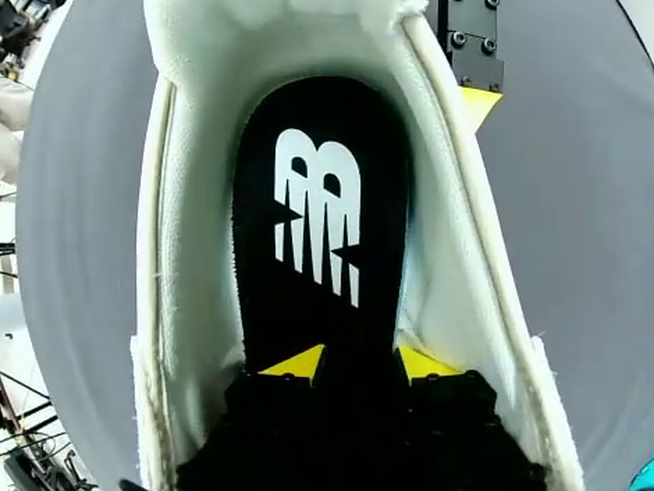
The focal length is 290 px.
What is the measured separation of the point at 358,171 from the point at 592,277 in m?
0.145

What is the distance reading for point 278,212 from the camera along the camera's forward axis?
0.101 metres

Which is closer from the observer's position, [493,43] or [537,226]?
[493,43]

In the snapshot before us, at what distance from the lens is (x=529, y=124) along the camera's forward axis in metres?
0.116

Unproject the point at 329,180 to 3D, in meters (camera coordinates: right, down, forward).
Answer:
(0.000, -0.021, 0.094)

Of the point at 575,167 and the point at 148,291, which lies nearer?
the point at 148,291

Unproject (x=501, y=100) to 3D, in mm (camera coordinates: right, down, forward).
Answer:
(88, -76, 118)

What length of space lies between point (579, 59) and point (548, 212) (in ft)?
0.388

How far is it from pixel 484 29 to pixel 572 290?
5.34 inches

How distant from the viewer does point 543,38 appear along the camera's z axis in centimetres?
11.0

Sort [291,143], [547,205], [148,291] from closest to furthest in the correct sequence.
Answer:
[148,291] < [291,143] < [547,205]

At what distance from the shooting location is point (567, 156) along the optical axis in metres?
0.113

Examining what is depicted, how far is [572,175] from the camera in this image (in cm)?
11.3

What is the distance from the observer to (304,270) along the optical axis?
0.104m

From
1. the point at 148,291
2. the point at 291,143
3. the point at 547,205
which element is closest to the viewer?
the point at 148,291

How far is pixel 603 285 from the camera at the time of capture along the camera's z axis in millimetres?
111

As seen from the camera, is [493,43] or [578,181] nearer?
[493,43]

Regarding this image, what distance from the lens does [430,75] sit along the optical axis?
47mm

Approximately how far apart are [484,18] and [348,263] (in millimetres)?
104

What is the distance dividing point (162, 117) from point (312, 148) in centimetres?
5.1

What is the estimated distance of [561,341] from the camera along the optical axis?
0.116 meters

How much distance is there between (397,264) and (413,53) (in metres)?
0.065

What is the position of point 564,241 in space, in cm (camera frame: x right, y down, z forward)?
(12.2, -0.2, 11.5)
